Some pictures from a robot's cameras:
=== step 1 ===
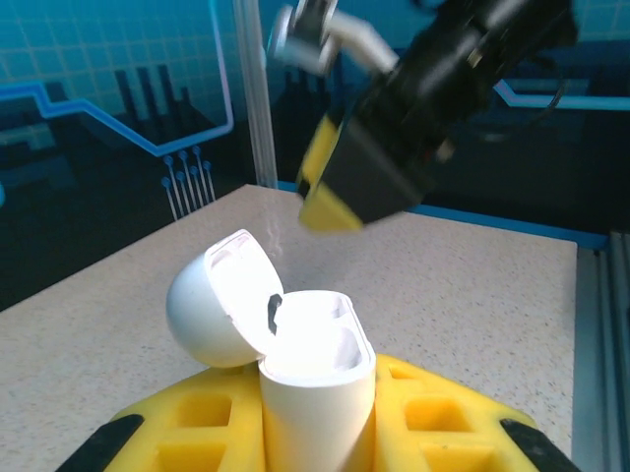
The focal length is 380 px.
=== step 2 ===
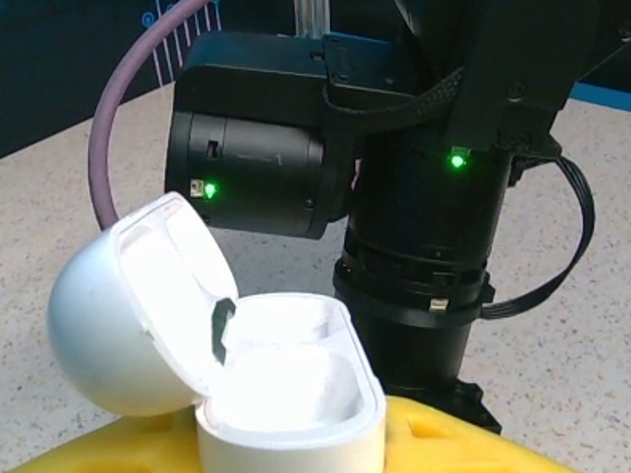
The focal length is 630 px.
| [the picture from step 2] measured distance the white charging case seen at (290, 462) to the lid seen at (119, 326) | 2.1 cm |
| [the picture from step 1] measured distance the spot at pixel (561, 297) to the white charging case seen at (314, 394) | 54.9 cm |
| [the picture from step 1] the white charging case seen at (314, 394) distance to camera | 6.0 cm |
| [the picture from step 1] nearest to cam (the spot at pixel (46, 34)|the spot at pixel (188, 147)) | the spot at pixel (46, 34) |
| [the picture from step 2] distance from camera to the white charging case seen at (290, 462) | 6.1 cm |
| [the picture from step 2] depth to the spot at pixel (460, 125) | 18.4 cm |
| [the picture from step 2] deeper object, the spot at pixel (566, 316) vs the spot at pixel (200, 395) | the spot at pixel (566, 316) |
